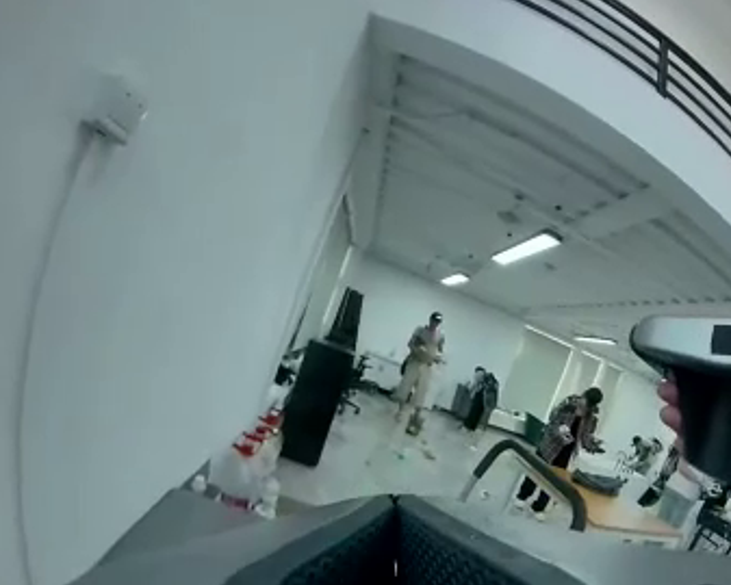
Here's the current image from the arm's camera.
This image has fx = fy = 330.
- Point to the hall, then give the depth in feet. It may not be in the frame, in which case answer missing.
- (424, 365), 15.9 feet
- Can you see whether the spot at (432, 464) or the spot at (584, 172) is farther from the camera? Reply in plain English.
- Of the spot at (432, 464) and the spot at (584, 172), the more distant from the viewpoint is the spot at (432, 464).
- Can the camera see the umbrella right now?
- no
